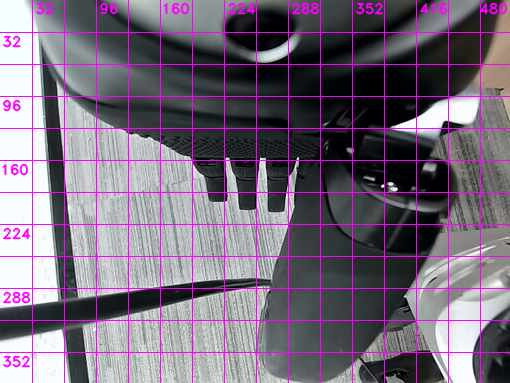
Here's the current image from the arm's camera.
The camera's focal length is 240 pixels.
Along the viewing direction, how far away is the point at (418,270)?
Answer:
6.4 centimeters.
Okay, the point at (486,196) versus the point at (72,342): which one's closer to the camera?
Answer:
The point at (486,196).
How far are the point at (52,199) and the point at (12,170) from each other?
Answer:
11.7 centimeters.
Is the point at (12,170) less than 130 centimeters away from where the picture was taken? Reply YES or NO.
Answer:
YES.
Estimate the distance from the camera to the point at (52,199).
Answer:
70.8 centimeters.
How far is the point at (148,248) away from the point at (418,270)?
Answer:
72.9 centimeters.
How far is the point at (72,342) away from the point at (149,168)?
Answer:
51.9 centimeters.
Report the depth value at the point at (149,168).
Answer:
70.5 centimeters.
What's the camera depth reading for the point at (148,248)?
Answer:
68.2 centimeters.
